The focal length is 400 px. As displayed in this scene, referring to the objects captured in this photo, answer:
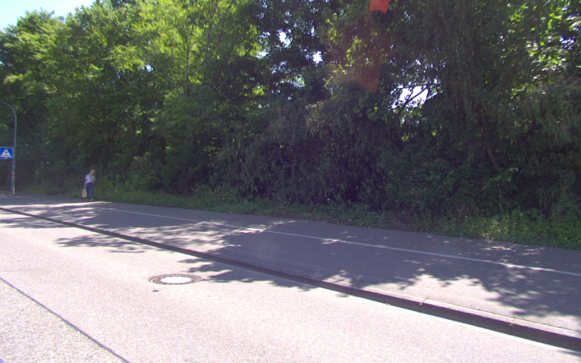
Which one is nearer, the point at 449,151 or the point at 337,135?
the point at 449,151

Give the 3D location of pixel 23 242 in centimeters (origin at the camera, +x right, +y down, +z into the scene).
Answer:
(-593, 132, 927)

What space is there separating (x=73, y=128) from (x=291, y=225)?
2301 cm

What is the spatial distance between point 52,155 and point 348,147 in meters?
25.4

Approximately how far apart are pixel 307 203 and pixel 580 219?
8026 millimetres

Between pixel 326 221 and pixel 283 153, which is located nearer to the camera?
pixel 326 221

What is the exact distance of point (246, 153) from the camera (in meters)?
16.7

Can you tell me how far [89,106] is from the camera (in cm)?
2346

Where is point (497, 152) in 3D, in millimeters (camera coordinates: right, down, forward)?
(5586, -751, 10604)

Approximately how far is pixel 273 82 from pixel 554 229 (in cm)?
1434

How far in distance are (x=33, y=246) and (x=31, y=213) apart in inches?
365

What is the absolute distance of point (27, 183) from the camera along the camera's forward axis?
36.7m

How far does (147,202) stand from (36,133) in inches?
753

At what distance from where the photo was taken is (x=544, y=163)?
31.0 ft

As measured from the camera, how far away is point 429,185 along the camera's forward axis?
1016 cm

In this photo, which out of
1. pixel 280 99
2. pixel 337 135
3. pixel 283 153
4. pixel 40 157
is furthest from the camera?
pixel 40 157

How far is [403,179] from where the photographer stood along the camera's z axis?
10.5 m

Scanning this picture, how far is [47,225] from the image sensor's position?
1286 centimetres

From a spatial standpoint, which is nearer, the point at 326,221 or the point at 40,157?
the point at 326,221

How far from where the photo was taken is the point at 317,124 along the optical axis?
1211cm

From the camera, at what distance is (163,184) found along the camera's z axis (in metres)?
21.9

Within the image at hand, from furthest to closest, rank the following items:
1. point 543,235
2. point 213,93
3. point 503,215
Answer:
point 213,93 > point 503,215 > point 543,235

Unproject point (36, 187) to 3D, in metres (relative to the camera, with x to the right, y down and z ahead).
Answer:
(-18.77, 0.39, 30.53)
